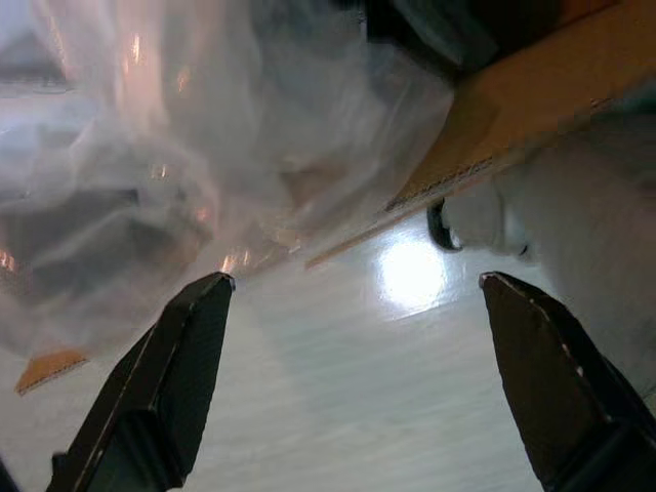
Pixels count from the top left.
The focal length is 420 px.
**Question:** If I'm looking through this camera, how far away is point (510, 387)? Report lengths in centimeters. A rough figure will do. Write numbers in words.
**Answer:** ten centimetres

**Question:** Determine whether point (323, 364) or point (76, 252) is closer to the camera.
**Answer:** point (76, 252)

**Question:** I'd like the distance from the camera to point (367, 298). Report lengths in centimeters. A rough figure will do. Write numbers in words.
**Answer:** sixty centimetres

**Question:** how far apart point (26, 300) and point (83, 320)
Report lengths in centimeters. A rough figure will do. Write numbers in words.
**Answer:** two centimetres

**Question:** Out of point (272, 411) and point (26, 300), which one is the farther away?
**Answer:** point (272, 411)

**Question:** Give the depth of point (83, 320) relative to the camera. Report lengths in centimeters. A rough figure will do. Write numbers in words.
**Answer:** eighteen centimetres

**Question:** Judging from the image, how far is point (323, 364) from point (510, 387)? Report lengths in centimeters. A rough figure will do. Write numbers in words.
**Answer:** fifty-four centimetres

